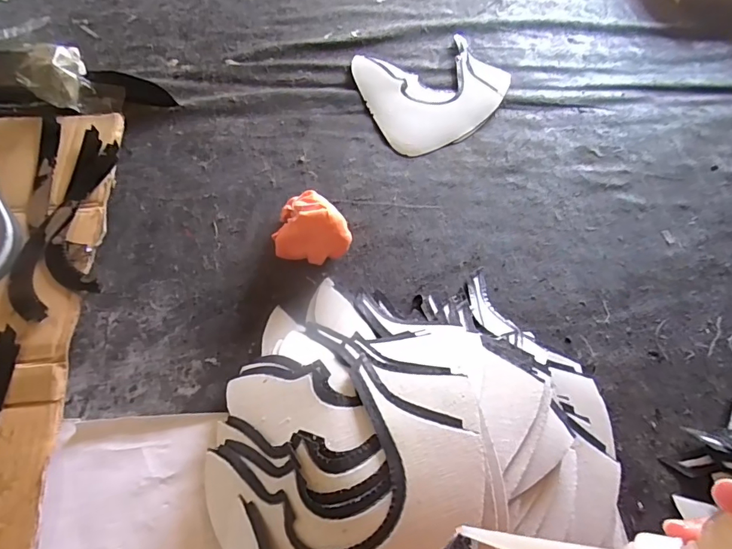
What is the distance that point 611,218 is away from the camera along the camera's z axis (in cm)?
48.2

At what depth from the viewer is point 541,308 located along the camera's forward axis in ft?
1.357

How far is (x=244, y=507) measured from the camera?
0.280 m

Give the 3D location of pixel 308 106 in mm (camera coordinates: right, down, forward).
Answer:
(-70, -205, 553)

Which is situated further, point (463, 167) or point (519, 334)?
point (463, 167)

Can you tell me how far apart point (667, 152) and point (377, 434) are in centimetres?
51.4

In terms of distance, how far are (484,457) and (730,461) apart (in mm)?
216

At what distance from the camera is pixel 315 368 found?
0.320 meters

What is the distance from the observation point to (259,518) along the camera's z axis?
273 mm

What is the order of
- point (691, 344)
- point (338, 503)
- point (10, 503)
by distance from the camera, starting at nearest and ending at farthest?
point (338, 503)
point (10, 503)
point (691, 344)

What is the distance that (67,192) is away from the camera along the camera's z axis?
1.465ft

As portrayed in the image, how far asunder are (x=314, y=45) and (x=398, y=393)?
1.715 feet

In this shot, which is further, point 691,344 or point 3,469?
point 691,344

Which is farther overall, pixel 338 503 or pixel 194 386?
pixel 194 386

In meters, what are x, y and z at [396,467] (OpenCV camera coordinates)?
(0.018, 0.113, 0.265)

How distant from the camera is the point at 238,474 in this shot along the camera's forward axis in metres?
0.294

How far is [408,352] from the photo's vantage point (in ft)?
1.085

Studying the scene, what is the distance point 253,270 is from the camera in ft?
1.376

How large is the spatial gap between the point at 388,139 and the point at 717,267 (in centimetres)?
36.7

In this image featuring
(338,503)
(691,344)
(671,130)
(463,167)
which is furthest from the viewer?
(671,130)

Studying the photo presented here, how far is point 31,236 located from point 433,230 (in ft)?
1.232

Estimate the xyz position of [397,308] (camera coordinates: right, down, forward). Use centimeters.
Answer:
(2.8, 3.0, 39.9)

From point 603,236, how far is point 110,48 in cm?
64.9
